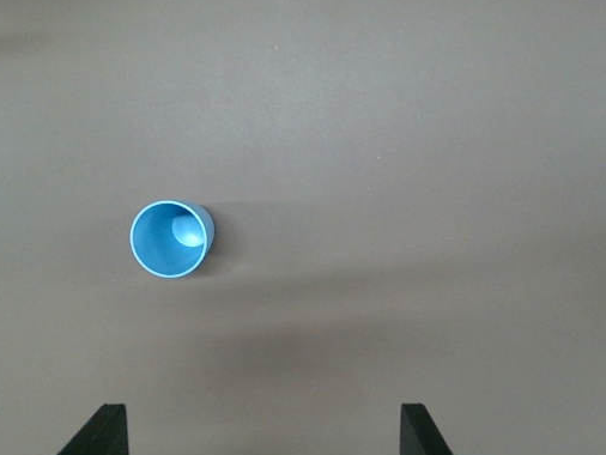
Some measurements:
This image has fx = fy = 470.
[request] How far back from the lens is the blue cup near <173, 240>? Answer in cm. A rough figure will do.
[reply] 56cm.
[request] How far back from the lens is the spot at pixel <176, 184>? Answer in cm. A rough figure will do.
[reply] 57cm.
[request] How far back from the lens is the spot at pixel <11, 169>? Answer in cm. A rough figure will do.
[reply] 56cm.
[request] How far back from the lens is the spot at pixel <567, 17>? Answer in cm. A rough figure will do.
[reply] 55cm.
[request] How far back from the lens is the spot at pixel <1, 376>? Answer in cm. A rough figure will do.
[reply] 59cm.
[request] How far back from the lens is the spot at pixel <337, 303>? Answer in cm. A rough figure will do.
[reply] 59cm.
